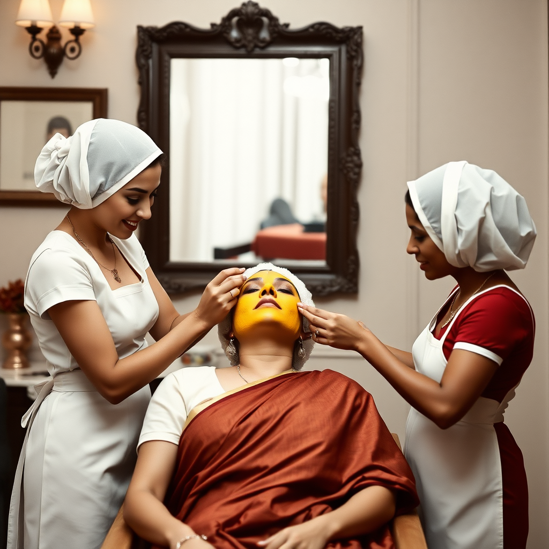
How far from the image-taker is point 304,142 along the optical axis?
3.34 metres

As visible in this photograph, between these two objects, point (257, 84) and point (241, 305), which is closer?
point (241, 305)

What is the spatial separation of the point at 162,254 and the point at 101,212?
1.68 meters

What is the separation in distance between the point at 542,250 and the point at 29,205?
9.28ft

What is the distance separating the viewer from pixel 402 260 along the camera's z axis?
132 inches

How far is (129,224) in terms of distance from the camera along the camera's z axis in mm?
1774

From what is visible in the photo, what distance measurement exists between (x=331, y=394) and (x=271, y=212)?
1786 mm

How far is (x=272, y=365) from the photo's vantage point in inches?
75.6

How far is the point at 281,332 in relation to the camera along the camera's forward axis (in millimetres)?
1896

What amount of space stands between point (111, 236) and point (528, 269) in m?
2.31

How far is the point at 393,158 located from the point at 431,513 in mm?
2061

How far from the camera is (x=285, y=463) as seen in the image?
1587 mm

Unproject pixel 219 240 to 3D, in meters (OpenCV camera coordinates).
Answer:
(-0.31, -0.19, 3.41)

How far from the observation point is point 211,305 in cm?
176

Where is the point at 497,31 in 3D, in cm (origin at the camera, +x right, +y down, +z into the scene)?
(119, -129, 326)

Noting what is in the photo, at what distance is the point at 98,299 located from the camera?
173 centimetres

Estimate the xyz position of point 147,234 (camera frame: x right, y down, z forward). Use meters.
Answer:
(-0.70, -0.22, 3.39)

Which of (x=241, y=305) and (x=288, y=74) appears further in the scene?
(x=288, y=74)

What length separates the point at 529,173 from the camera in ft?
10.8

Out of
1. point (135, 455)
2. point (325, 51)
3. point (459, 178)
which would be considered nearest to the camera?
point (459, 178)

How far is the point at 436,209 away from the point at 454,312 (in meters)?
0.31

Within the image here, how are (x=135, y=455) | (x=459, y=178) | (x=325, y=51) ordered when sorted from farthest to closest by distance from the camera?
(x=325, y=51)
(x=135, y=455)
(x=459, y=178)

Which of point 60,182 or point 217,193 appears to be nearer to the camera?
point 60,182
